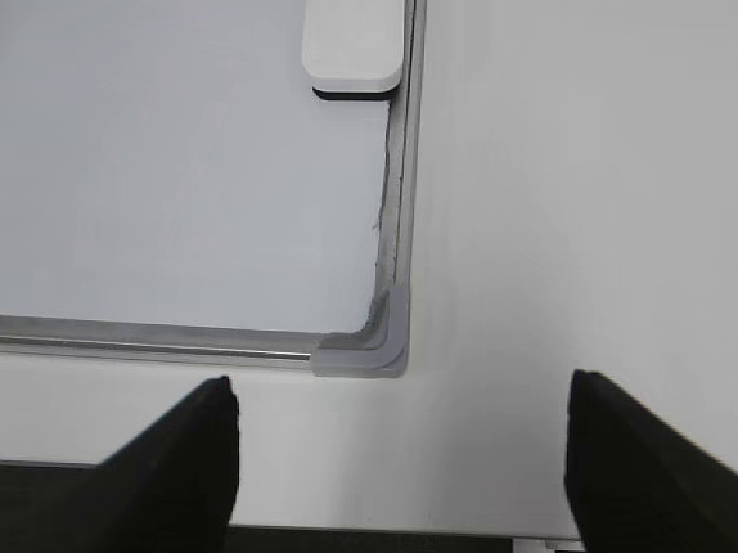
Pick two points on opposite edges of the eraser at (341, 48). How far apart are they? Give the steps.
Actual size: about 6.1 cm
Edge pixels: (301, 48), (403, 48)
Size in the image = 403 - 301 = 102 px
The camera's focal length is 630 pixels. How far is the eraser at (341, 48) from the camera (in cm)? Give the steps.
Depth = focal length * actual size / size in the image = 630 * 6.1 / 102 = 37.7 cm
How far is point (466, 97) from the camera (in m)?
0.40
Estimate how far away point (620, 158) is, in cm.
37.5
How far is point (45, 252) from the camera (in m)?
0.35
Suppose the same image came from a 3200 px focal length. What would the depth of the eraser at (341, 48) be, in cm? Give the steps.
Depth = focal length * actual size / size in the image = 3200 * 6.1 / 102 = 191.4 cm
